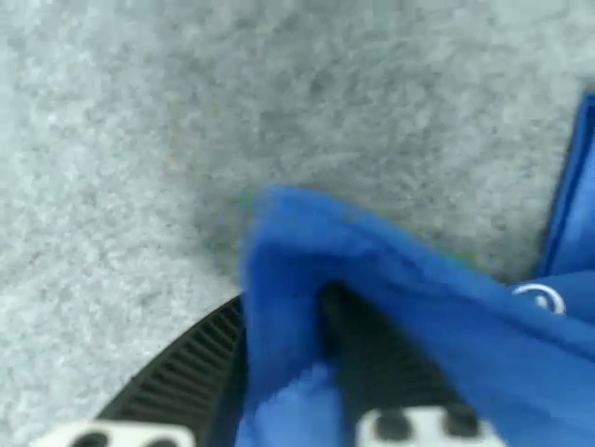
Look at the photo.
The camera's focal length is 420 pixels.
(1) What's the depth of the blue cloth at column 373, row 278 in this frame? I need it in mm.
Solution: 119
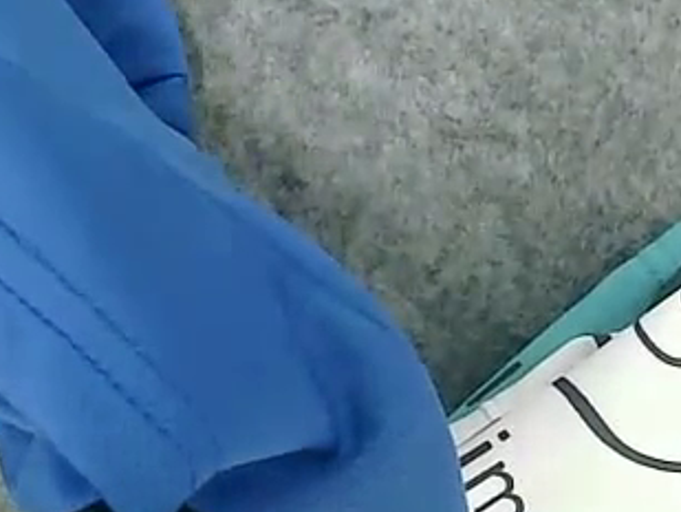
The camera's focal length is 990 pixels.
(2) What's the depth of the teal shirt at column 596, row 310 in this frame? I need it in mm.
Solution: 288
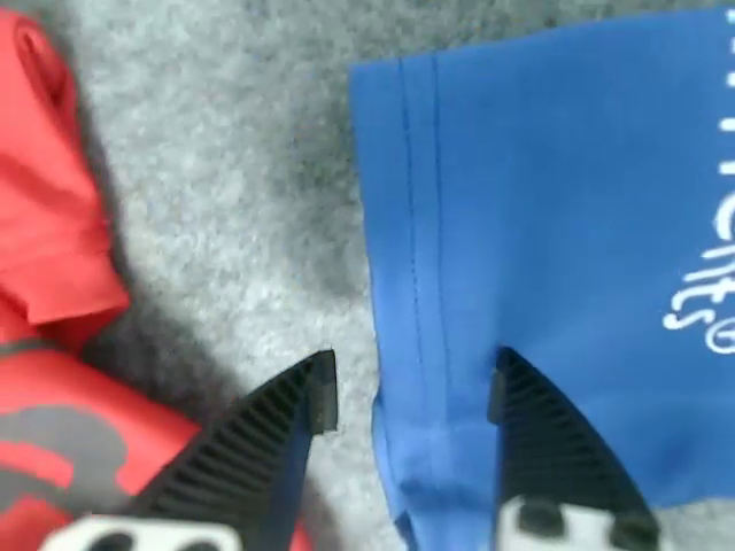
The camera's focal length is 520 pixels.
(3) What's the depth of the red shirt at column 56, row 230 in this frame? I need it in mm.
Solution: 105
